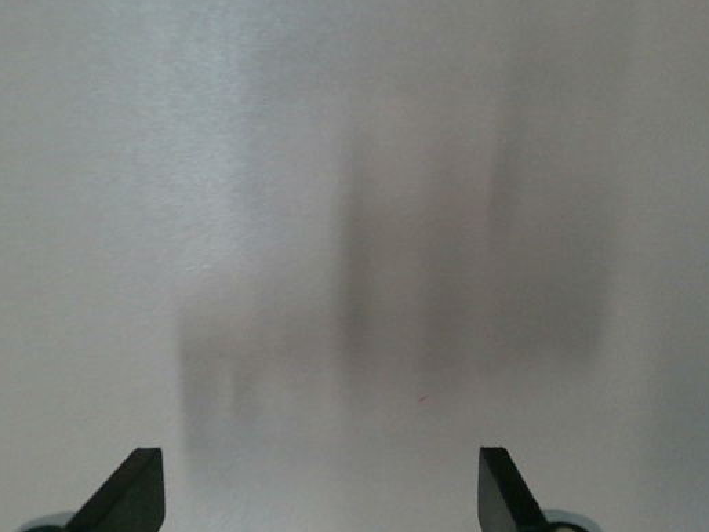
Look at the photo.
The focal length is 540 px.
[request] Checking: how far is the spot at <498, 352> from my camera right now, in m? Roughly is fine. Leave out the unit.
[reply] 0.21
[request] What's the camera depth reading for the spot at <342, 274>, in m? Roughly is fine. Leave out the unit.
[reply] 0.20
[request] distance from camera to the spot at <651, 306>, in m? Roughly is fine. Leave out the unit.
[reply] 0.21
